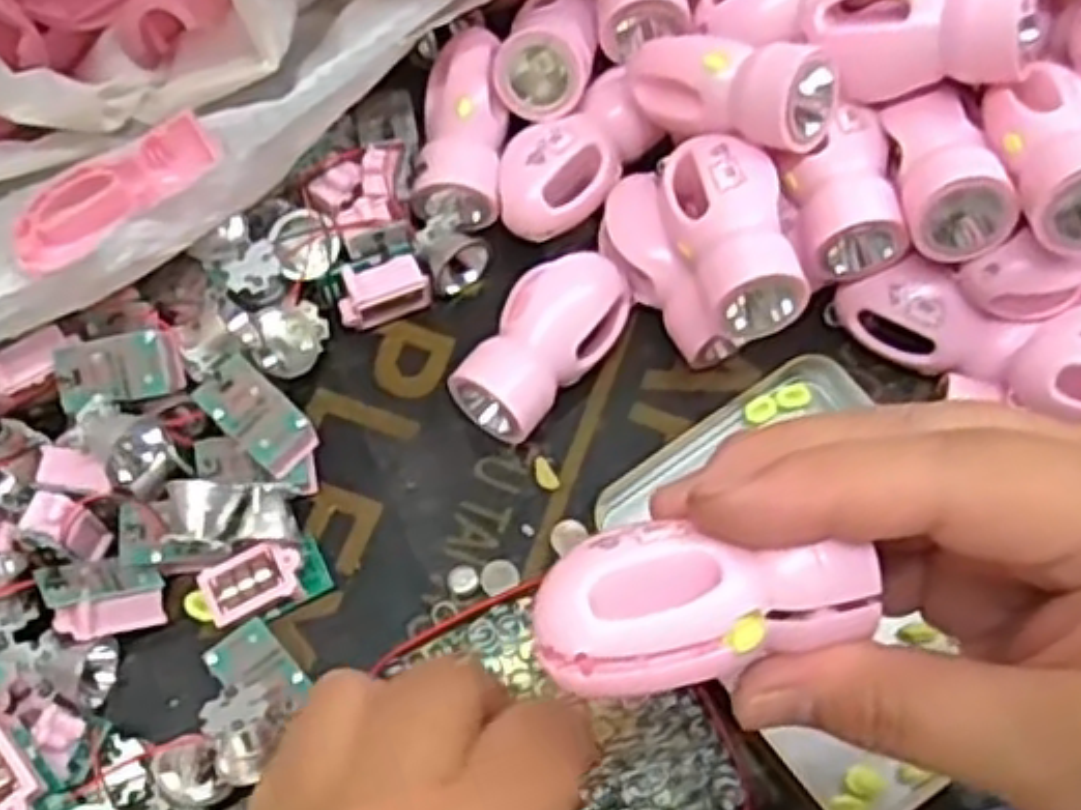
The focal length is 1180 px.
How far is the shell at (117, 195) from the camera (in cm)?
36.0
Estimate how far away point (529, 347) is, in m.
0.366
